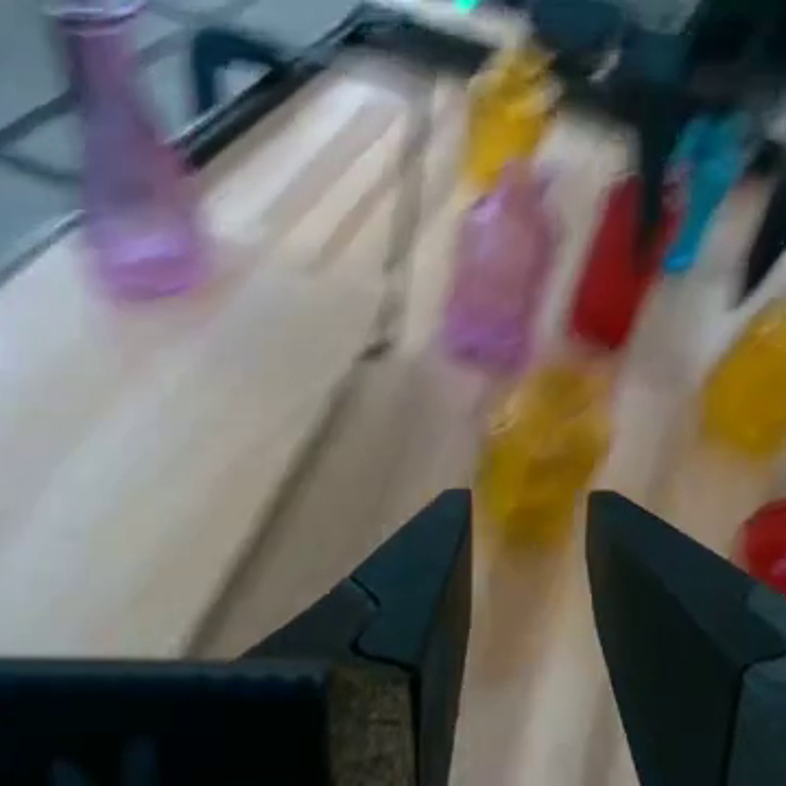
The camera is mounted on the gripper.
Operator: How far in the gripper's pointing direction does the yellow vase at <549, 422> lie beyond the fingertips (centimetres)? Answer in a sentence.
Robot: Looking down the gripper's axis, the fingertips are behind the yellow vase at <549, 422> by 20.1 cm.
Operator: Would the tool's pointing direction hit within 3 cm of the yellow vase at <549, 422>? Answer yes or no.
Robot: no
